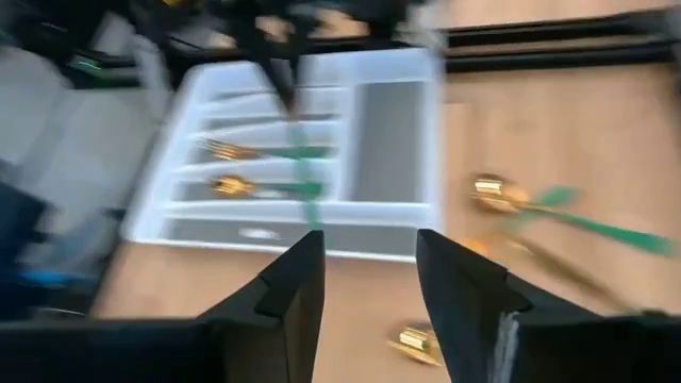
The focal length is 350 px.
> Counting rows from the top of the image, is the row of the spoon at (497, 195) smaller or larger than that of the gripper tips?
smaller
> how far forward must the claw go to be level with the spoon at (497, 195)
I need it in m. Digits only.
0.285
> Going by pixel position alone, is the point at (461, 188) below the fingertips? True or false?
false
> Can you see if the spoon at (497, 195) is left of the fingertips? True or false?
false
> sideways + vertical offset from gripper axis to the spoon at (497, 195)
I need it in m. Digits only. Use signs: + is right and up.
0.175, -0.094
